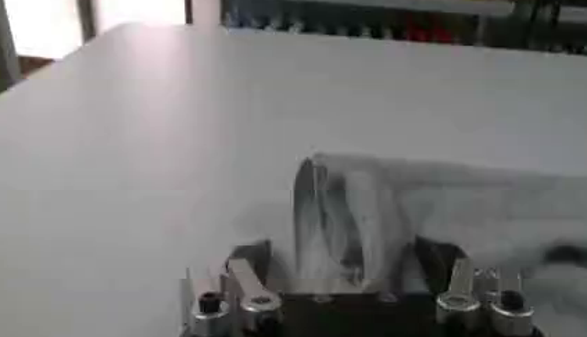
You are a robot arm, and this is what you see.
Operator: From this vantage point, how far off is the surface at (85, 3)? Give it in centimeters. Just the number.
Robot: 190.6
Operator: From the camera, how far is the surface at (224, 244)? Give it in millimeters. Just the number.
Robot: 243
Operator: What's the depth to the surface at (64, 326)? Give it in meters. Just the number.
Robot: 0.197
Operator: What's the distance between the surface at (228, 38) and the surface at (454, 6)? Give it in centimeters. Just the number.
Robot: 90.2
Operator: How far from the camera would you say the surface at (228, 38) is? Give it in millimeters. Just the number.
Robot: 566
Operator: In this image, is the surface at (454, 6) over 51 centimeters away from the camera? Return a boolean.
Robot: True
